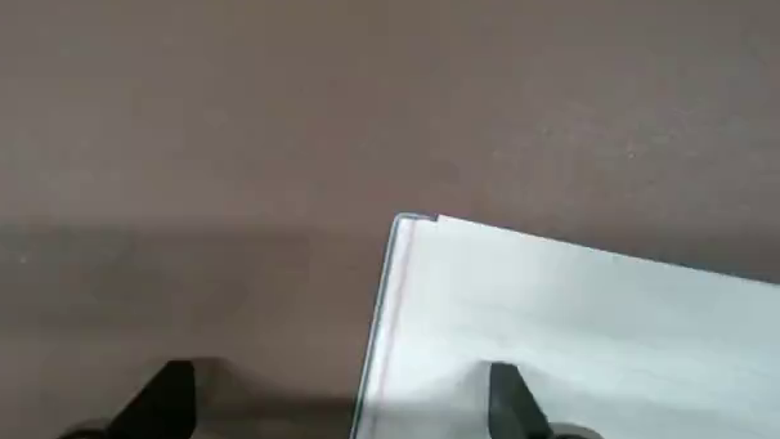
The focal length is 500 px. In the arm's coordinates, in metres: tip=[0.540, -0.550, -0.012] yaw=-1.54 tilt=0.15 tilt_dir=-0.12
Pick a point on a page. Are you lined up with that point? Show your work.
Page: pixel (649, 354)
Going straight down, the gripper lands at: (343, 369)
Offset right in the image ~ 0.086 m
Offset up in the image ~ 0.008 m
Image right, in the arm's axes = (cos(yaw), sin(yaw)) = (cos(-1.54), sin(-1.54)) = (0.031, -1.000)
Image up, in the arm's axes = (-sin(yaw), cos(yaw)) = (1.000, 0.031)
Move = offset right * image right + offset up * image up = 0.086 * (0.031, -1.000) + 0.008 * (1.000, 0.031) = (0.011, -0.086) m
New position = tip + move = (0.540, -0.550) + (0.011, -0.086) = (0.551, -0.636) m
Distance to move = sqrt(0.011**2 + (-0.086)**2) = 0.087 m
Lined up (within 0.02 m)? 0.087 >= 0.02, so no
